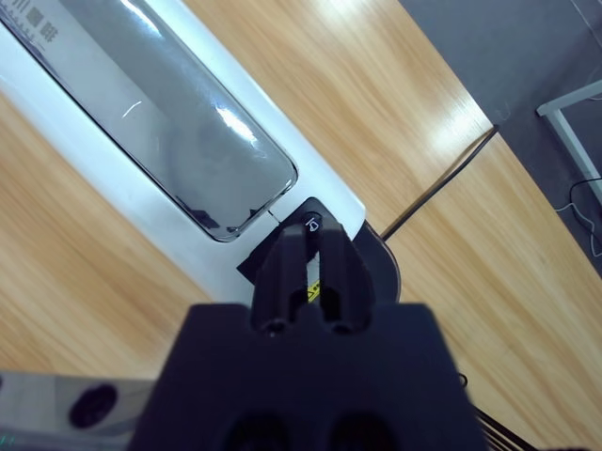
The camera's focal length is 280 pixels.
Does the small black button at (311, 223) appear closer to the camera than the point at (474, 309) in this picture? Return JSON. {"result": true}
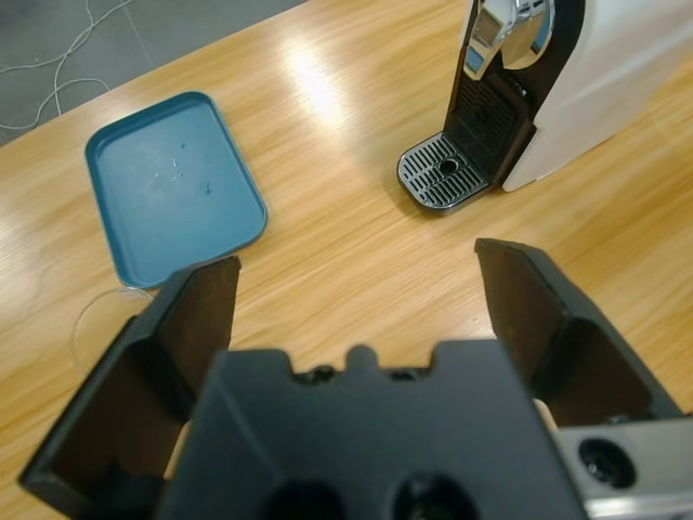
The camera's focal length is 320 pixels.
Does the point at (60, 354) appear closer to the camera than the point at (225, 51) in this picture? Return JSON. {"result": true}
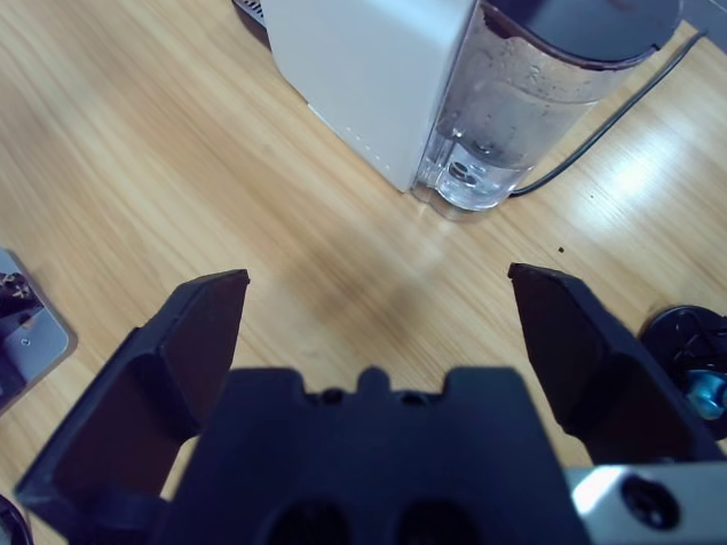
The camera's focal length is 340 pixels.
Does the tank at (535, 101) appear closer to the camera than the point at (388, 58) in this picture? Return JSON. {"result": true}
